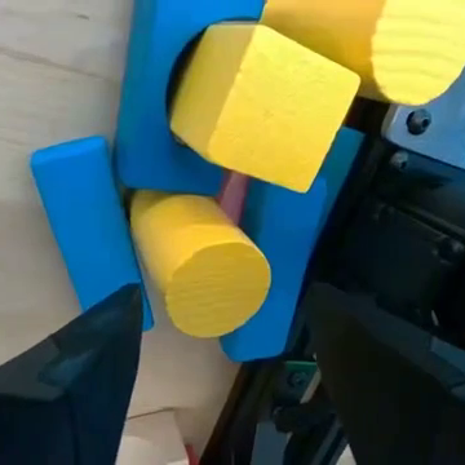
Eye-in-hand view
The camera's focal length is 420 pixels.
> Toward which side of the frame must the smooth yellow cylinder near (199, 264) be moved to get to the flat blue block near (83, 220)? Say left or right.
Left.
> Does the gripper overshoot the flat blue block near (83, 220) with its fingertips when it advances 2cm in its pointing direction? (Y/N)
N.
